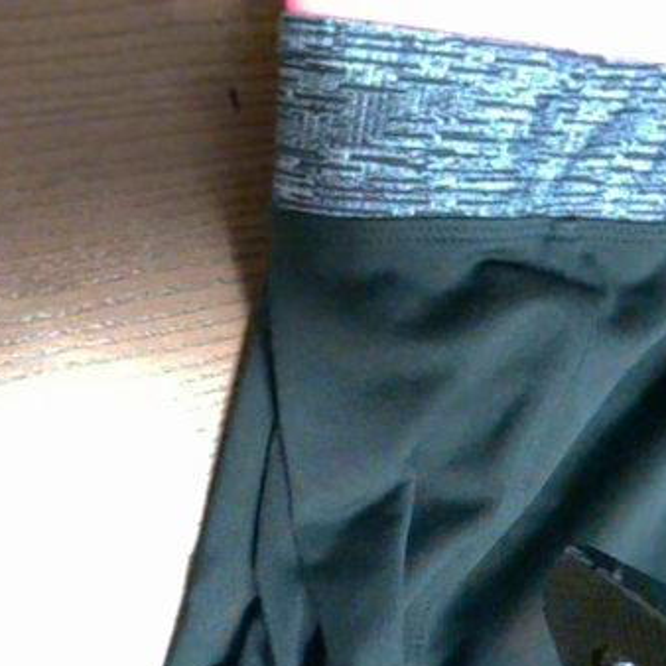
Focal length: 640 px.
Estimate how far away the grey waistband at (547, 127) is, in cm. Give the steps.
Physical span ≈ 4.2 cm
Edge pixels: (541, 215), (553, 49)
Span in pixels = √((553 - 541)² + (215 - 49)²) = 166 px
Distance from the camera = focal length × physical span / span in pixels = 640 × 4.2 / 166 = 16.2 cm
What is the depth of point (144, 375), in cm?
16.6
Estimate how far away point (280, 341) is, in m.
0.171
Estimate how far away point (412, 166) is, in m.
0.160
